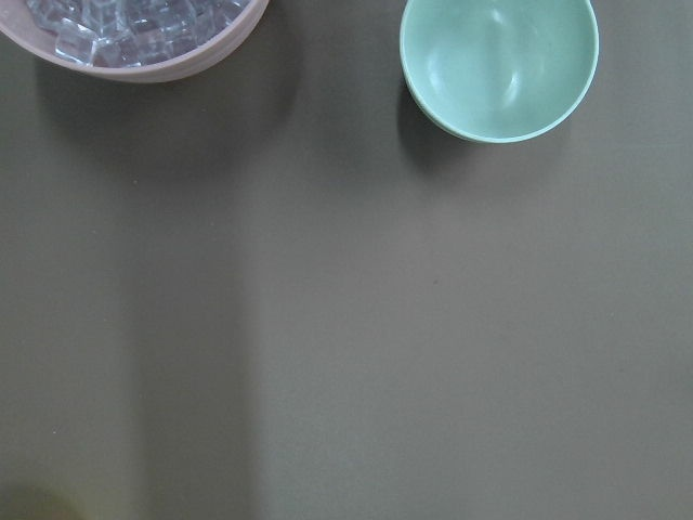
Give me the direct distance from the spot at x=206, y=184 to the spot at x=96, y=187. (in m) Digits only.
0.083
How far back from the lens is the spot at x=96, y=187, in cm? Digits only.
38.2
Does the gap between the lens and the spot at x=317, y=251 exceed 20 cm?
yes
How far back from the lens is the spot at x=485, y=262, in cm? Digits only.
39.0
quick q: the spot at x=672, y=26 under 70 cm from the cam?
yes
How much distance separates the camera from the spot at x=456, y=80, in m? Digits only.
0.383
